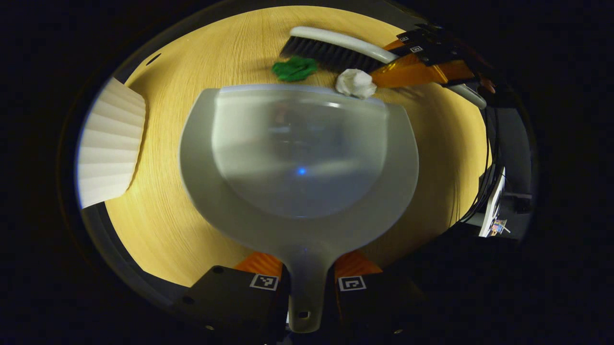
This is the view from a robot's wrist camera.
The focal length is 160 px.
<question>How much distance lies between the dustpan located at <297, 158> and the surface at <340, 153>, point to point, in mm?</question>
<answer>41 millimeters</answer>
<question>How much distance lies between the surface at <389, 140> and the surface at <350, 267>, point to point, in mm?</question>
<answer>142 millimeters</answer>
<question>How much distance lies between the surface at <331, 136> and the surface at <216, 84>, point to point, in mm?</question>
<answer>143 millimeters</answer>
<question>How much distance lies between the surface at <239, 134> and the surface at <328, 206>, point to point, in mm?</question>
<answer>113 millimeters</answer>
<question>Tell me the distance from the viewpoint to the surface at <331, 136>. Report lengths in mm.</question>
<answer>139 millimeters</answer>
<question>Which one is farther, camera-wise: the dustpan located at <297, 158> or the surface at <350, 267>?</question>
<answer>The dustpan located at <297, 158></answer>
<question>Work out how far the surface at <389, 140> is from the camera's viewpoint. Report lengths in mm.</question>
<answer>144 millimeters</answer>
